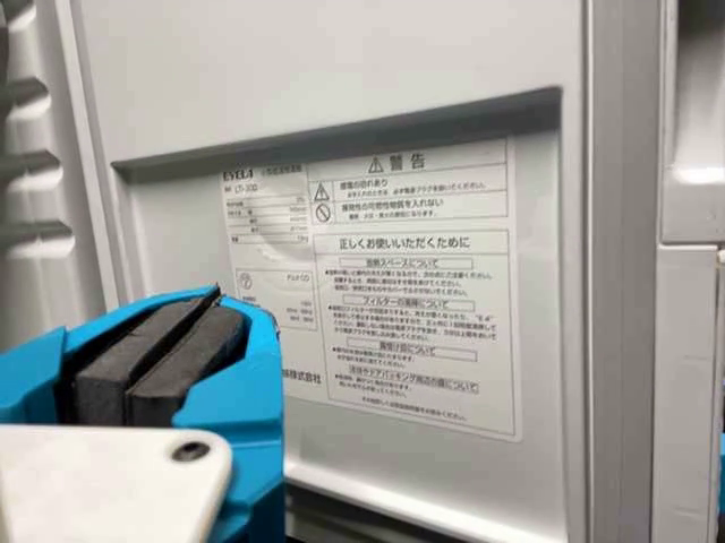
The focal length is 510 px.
1. Find a printed label and give the pixel. Format: JSON
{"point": [418, 328]}
